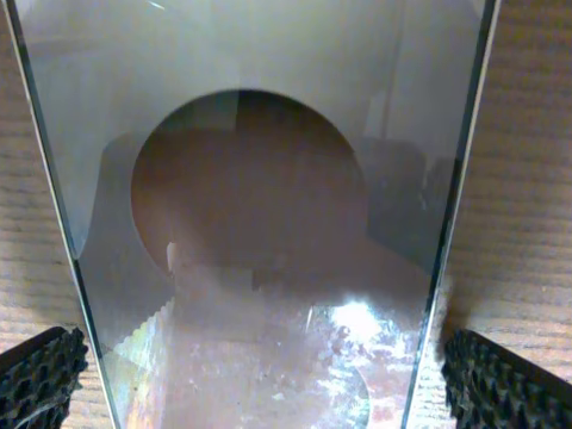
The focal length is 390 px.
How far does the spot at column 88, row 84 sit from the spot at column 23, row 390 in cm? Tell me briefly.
Straight line: 6.2 centimeters.
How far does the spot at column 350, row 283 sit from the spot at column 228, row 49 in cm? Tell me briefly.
Straight line: 5.7 centimeters.
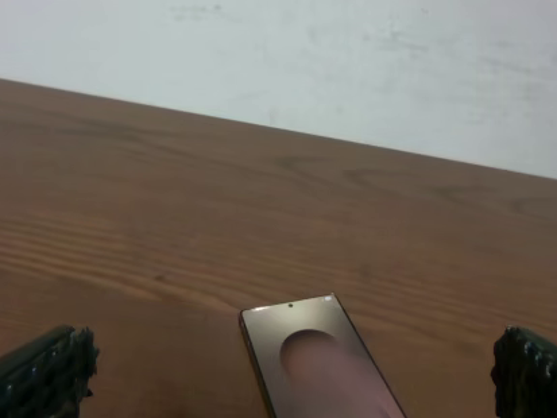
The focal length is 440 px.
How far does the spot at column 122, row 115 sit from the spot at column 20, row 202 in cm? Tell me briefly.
Straight line: 21.6 centimeters.
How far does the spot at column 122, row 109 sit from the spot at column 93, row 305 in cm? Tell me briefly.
Straight line: 35.3 centimeters.
